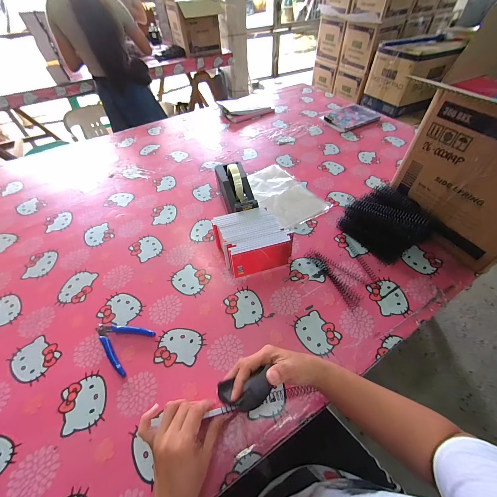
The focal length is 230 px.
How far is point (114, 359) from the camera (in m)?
0.450
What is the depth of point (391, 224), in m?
0.533
